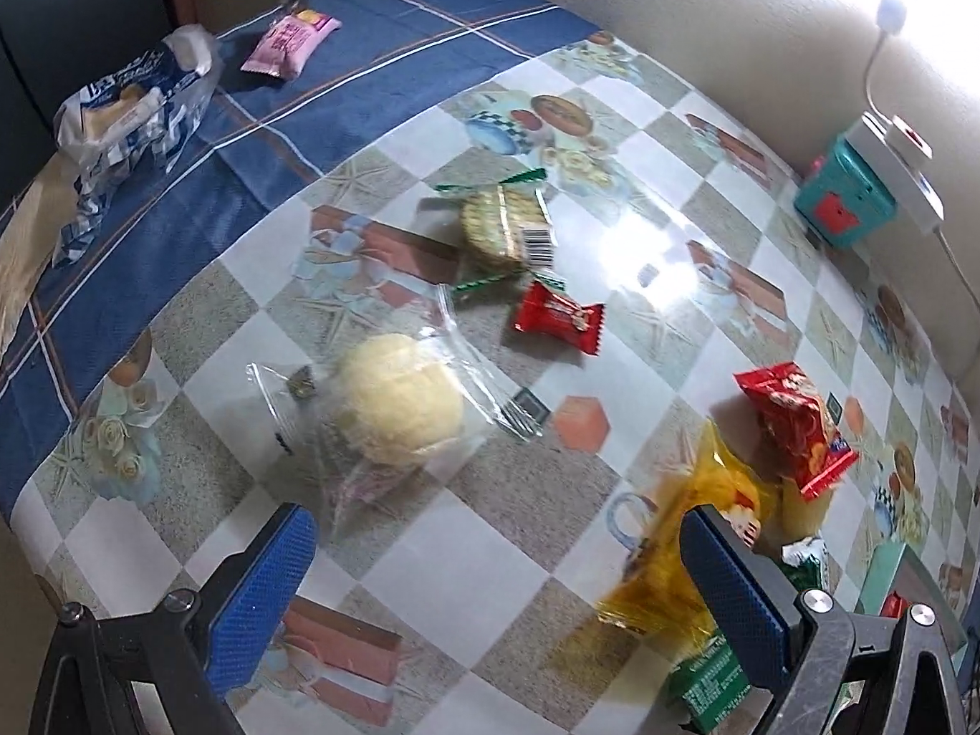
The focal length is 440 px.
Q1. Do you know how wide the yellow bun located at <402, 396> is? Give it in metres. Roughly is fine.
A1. 0.05 metres.

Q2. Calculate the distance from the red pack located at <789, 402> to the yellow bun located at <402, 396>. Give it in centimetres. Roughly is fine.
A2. 20 centimetres.

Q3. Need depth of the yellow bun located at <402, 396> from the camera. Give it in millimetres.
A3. 168 millimetres.

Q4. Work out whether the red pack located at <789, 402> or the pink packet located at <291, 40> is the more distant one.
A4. The pink packet.

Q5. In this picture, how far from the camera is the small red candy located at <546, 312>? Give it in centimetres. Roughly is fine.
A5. 22 centimetres.

